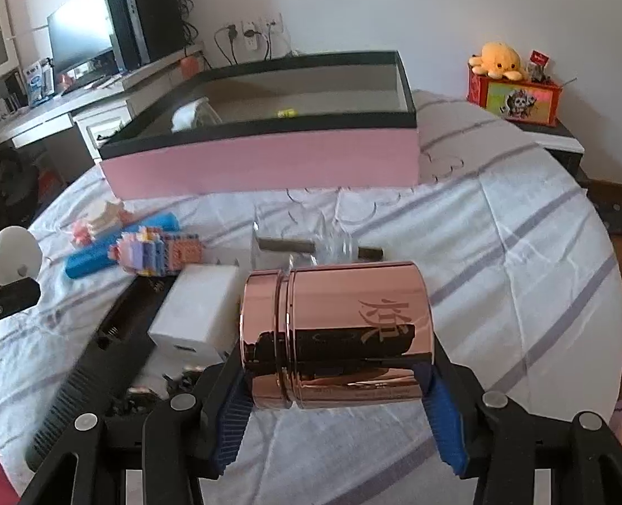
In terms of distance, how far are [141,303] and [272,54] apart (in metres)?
1.342

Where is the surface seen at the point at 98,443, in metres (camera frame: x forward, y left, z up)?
(0.057, 0.048, -0.042)

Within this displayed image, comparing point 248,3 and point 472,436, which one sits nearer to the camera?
point 472,436

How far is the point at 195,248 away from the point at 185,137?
4.12 inches

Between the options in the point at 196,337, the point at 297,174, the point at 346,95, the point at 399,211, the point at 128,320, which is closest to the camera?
the point at 196,337

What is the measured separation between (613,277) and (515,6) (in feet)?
4.261

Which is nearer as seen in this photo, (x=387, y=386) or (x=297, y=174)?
(x=387, y=386)

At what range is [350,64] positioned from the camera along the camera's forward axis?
1.282 ft

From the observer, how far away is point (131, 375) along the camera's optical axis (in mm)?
153

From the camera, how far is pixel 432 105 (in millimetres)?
349

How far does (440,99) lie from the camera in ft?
1.187

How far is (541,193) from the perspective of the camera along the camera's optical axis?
0.703 feet

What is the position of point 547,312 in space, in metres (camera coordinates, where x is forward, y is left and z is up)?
(0.145, -0.120, -0.031)

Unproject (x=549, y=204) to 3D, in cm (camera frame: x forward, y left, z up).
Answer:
(20.4, -17.1, 3.5)

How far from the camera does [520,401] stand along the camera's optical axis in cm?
11.7

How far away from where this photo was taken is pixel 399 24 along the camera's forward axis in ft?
3.444

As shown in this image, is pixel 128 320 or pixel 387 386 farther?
pixel 128 320

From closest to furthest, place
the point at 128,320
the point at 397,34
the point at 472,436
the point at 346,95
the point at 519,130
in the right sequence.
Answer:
the point at 472,436, the point at 128,320, the point at 519,130, the point at 346,95, the point at 397,34

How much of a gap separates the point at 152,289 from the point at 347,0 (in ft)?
4.229

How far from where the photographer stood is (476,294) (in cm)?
16.3

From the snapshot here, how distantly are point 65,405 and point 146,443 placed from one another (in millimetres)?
124

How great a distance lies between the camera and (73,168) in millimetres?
1908

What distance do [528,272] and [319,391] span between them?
0.145 metres
